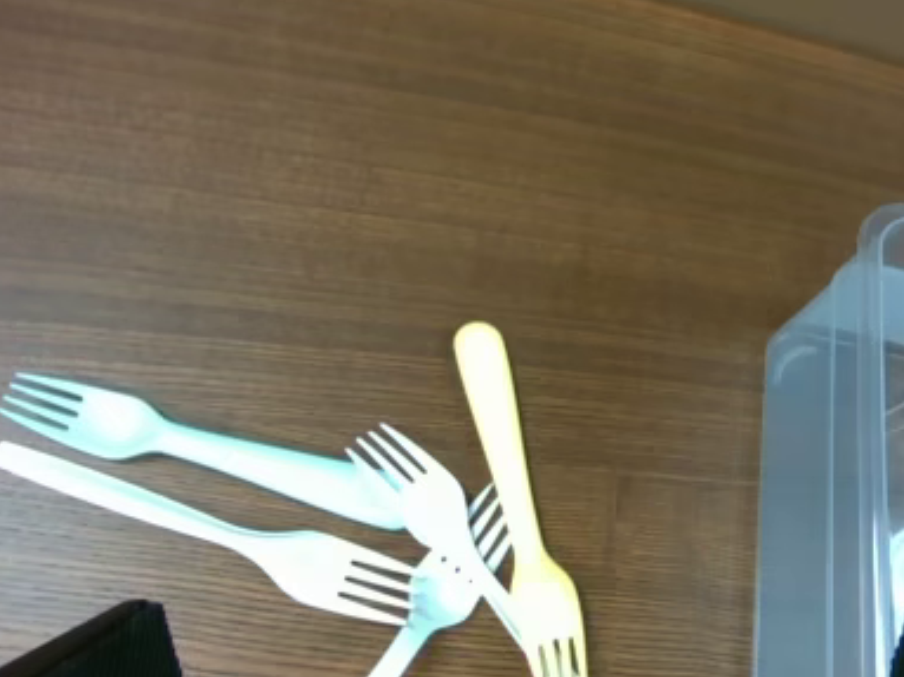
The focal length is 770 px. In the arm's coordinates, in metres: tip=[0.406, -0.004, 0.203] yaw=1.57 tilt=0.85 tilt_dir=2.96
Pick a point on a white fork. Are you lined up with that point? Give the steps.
White fork: pixel (333, 574)
Going straight down, the gripper lands at: (420, 660)
Gap right in the picture ≈ -0.035 m
Gap up in the picture ≈ 0.030 m
Picture right, in the arm's axes = (cos(yaw), sin(yaw)) = (cos(1.57), sin(1.57)) = (0.001, 1.000)
Picture up, in the arm's axes = (-sin(yaw), cos(yaw)) = (-1.000, 0.001)
Move = gap right × picture right + gap up × picture up = -0.035 × (0.001, 1.000) + 0.030 × (-1.000, 0.001) = (-0.030, -0.035) m
Goal = tip + move = (0.406, -0.004) + (-0.030, -0.035) = (0.376, -0.039) m
Distance to move = √((-0.030)² + (-0.035)²) = 0.046 m
Lined up (within 0.02 m)? 0.046 ≥ 0.02, so no
